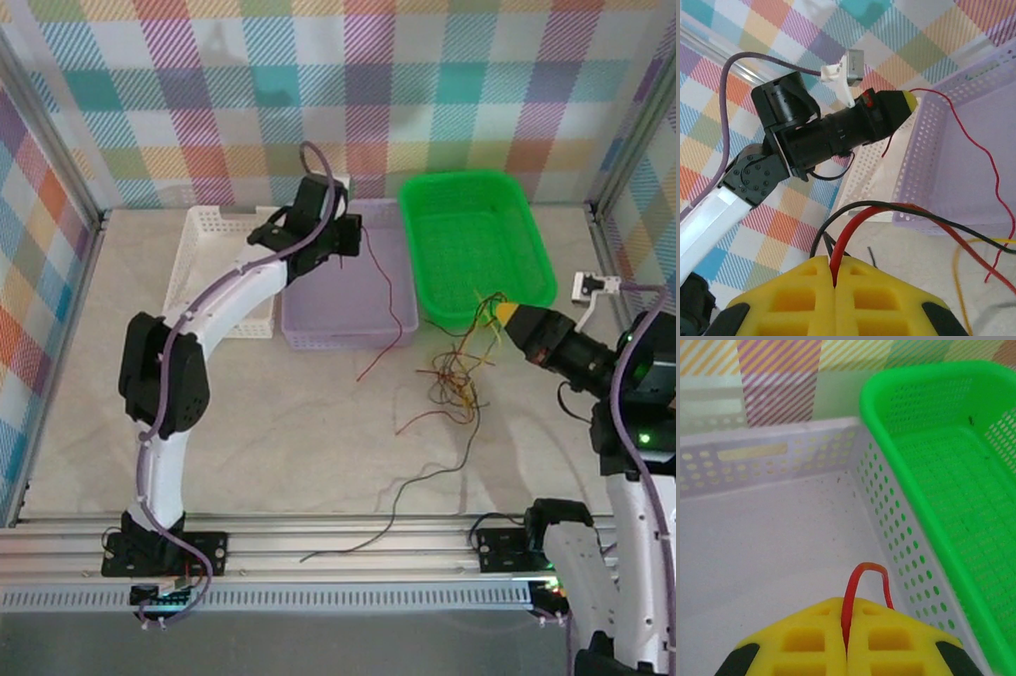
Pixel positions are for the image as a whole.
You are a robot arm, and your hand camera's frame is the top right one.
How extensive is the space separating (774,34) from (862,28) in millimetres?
257

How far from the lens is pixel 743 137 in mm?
888

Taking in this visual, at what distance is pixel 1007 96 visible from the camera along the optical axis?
0.543m

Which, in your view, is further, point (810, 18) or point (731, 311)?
point (810, 18)

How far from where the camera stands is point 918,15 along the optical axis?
1.927 feet

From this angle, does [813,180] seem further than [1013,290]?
Yes

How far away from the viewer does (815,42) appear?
29.02 inches

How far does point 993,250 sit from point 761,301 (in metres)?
0.440

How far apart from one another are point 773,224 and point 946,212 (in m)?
0.566

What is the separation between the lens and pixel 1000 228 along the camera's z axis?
386mm

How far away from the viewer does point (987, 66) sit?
1.770ft

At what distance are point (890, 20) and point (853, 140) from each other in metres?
0.390

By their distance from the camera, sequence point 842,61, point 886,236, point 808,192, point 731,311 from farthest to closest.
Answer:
point 808,192, point 886,236, point 842,61, point 731,311

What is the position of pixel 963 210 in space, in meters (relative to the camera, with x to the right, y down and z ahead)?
(0.203, 0.076, 0.500)

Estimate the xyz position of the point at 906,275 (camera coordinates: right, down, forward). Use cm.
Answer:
(11.2, 20.8, 53.7)

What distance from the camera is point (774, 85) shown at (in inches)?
12.74

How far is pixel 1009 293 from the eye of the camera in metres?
0.378
